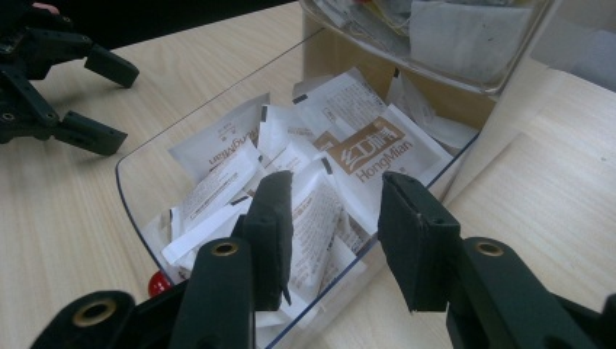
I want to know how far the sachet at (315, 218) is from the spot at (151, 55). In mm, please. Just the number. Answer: 299
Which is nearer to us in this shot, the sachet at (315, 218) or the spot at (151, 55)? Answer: sachet at (315, 218)
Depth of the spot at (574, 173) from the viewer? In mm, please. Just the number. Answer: 243
